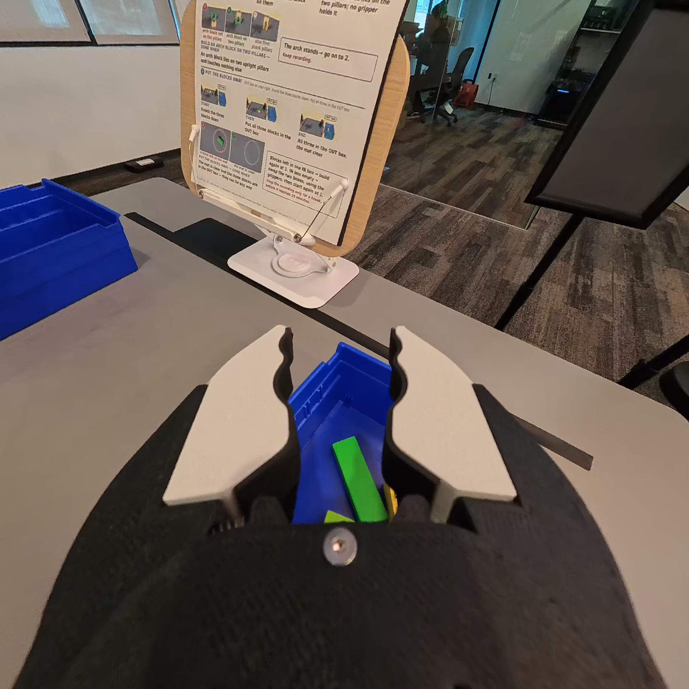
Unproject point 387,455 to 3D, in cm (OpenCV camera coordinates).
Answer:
(1.1, 2.9, 7.5)

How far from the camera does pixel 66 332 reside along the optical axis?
428 millimetres

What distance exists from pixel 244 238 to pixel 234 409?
63.1 cm

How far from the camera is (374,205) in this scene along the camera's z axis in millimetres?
2455

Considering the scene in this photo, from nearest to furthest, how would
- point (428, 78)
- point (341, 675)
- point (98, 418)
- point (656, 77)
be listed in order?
1. point (341, 675)
2. point (98, 418)
3. point (656, 77)
4. point (428, 78)

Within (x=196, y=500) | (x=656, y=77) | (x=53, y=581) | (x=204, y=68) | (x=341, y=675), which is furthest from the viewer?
(x=656, y=77)

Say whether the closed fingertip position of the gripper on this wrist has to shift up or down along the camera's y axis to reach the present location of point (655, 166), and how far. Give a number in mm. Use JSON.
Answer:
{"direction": "up", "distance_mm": 323}

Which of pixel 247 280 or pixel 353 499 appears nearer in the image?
pixel 353 499

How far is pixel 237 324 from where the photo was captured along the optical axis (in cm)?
46.7

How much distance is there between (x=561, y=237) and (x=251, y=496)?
34.31 inches

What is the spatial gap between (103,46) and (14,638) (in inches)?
134.61

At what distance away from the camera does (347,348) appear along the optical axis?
12.60 inches

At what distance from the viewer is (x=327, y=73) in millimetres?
319

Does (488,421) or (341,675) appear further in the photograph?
(488,421)

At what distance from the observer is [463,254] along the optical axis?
6.685 feet

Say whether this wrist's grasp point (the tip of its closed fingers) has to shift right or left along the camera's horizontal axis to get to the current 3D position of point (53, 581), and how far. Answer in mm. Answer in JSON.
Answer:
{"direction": "left", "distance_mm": 253}

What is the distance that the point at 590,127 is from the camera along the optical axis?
525mm

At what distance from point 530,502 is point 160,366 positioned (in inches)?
17.87

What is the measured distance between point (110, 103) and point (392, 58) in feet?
10.393

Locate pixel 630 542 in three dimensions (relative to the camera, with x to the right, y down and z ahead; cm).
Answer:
(30.5, 21.2, 30.8)

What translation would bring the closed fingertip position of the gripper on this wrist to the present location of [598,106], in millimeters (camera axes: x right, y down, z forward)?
(443, -407, 358)

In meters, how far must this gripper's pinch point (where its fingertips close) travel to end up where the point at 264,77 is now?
0.393

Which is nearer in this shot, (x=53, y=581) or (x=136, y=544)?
(x=136, y=544)

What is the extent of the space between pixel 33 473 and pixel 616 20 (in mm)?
7165

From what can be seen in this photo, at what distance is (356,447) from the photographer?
0.334 metres

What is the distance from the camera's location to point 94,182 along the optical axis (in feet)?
7.596

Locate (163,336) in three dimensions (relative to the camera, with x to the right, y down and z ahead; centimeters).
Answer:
(-27.5, -1.3, 43.9)
